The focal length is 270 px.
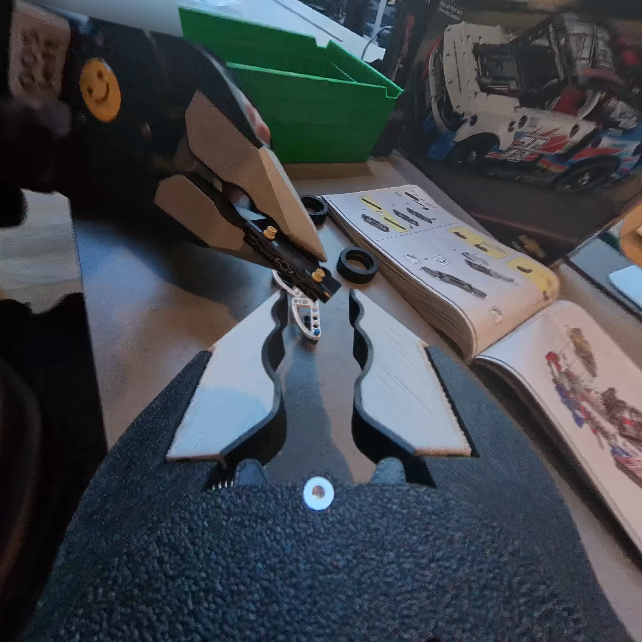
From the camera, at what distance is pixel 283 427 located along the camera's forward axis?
0.078 m

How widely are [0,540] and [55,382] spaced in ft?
0.418

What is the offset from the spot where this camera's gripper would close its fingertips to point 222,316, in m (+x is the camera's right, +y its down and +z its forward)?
(-0.080, 0.010, 0.067)

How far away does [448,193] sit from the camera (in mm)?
453

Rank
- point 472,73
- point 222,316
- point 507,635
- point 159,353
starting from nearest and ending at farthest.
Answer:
point 507,635 < point 159,353 < point 222,316 < point 472,73

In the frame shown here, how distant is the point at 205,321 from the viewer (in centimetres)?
21.4

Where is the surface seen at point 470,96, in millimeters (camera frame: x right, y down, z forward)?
(215, -323, 389)

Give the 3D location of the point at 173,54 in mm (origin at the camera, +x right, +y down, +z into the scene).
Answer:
(-70, -126, 128)

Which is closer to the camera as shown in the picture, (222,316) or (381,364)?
(381,364)

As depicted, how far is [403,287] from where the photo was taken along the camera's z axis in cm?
27.9

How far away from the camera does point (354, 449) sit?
0.183 m

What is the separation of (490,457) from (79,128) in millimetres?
240

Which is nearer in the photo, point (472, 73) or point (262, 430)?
point (262, 430)

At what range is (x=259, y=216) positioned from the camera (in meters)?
0.191

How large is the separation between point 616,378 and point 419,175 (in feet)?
1.290

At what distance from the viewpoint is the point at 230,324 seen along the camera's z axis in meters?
0.217

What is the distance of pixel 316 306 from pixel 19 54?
200 millimetres

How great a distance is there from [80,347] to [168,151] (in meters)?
0.237

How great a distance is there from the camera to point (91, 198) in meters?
0.248

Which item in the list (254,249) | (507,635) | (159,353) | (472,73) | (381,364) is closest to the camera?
(507,635)

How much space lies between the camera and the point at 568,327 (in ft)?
0.966

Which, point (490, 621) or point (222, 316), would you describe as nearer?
point (490, 621)

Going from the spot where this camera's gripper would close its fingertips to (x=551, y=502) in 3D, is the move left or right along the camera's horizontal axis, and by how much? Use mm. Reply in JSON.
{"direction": "right", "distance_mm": 47}

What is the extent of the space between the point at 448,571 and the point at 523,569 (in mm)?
12

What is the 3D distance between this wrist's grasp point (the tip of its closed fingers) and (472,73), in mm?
456

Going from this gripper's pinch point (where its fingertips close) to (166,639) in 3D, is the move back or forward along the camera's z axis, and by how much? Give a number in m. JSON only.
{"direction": "back", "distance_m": 0.117}

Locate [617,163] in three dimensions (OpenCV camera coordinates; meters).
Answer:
(0.312, -0.167, 0.284)
